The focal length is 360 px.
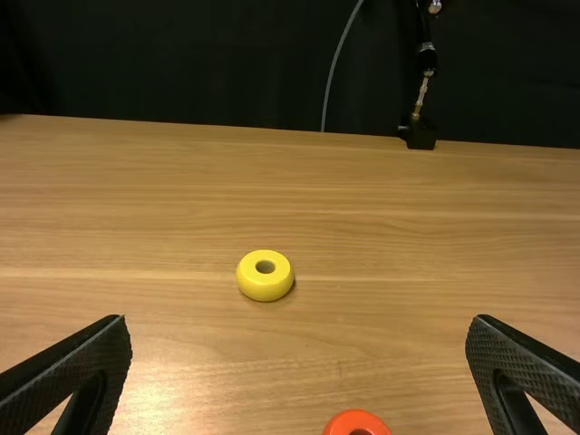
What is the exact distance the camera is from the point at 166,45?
0.59m

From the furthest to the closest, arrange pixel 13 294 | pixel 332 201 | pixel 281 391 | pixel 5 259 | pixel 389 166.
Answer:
pixel 389 166
pixel 332 201
pixel 5 259
pixel 13 294
pixel 281 391

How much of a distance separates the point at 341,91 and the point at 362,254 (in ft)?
1.30

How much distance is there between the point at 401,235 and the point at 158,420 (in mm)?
283

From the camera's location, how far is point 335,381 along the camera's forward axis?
23.8cm

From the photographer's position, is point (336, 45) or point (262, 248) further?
point (336, 45)

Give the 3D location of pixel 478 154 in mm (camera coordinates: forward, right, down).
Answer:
(597, 313, -104)

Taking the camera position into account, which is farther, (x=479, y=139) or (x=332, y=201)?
(x=479, y=139)

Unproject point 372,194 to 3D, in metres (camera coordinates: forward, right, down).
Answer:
(0.452, 0.100, -0.027)

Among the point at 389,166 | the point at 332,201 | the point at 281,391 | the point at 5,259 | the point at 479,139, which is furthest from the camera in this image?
the point at 479,139

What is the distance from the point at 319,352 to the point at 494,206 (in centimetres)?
33.3

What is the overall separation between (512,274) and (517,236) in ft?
0.25

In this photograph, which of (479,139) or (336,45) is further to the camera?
(479,139)

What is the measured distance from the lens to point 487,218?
0.43 meters

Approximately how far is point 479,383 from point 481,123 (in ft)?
2.51

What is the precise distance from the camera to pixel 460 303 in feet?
1.01

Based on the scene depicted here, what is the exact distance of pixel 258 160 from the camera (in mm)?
499

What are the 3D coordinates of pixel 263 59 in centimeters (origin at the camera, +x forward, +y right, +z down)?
(61.0, -5.2, -27.0)

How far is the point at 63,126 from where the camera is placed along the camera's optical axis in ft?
1.77

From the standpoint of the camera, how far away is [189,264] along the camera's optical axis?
31.9 cm

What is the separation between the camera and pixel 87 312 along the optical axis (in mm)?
265

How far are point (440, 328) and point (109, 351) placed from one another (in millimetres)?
270

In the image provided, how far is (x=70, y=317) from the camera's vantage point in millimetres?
260
